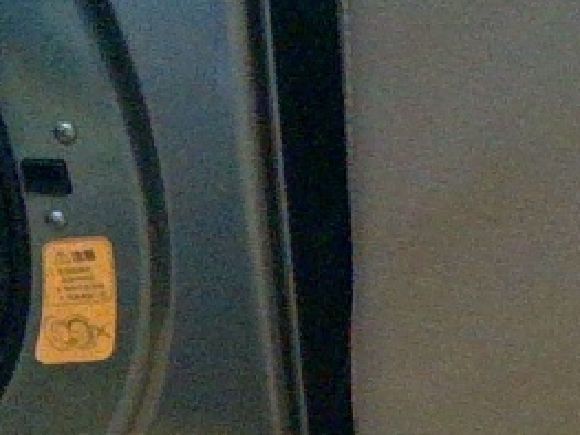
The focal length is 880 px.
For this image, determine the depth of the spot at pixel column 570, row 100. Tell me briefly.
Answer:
I'd say 324 millimetres.
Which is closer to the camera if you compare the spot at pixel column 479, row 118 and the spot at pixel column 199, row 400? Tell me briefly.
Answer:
The closer one is the spot at pixel column 479, row 118.
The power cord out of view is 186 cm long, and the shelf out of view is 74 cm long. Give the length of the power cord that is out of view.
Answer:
The power cord is 186 cm long.
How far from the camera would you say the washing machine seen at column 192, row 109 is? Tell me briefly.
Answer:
About 336 millimetres from the camera.
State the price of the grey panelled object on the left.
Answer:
Can't tell from the photo
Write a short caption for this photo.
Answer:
Orange caution label on a grey panel
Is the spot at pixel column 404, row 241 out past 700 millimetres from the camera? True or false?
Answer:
False.
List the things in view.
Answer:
Grey appliance-like panel, orange sticker, two screws, black slot, dark gap, beige surface
